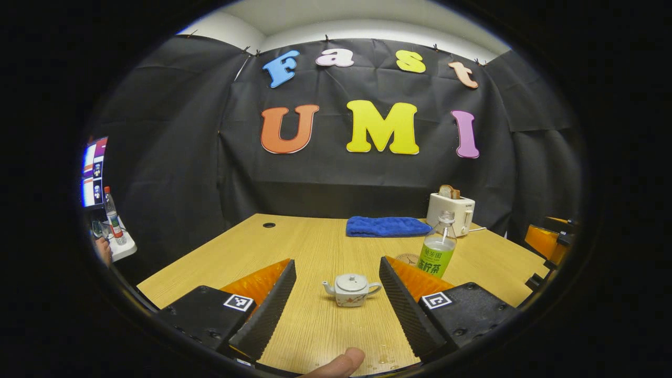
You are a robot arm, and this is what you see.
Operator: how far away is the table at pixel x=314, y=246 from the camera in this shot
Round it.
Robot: 49 centimeters
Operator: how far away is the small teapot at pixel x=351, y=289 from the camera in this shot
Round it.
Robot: 21 centimeters
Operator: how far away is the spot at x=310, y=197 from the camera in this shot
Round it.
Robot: 75 centimeters
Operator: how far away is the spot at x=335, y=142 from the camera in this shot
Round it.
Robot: 72 centimeters
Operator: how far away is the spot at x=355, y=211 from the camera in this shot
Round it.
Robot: 75 centimeters
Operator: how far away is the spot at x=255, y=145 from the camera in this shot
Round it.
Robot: 74 centimeters
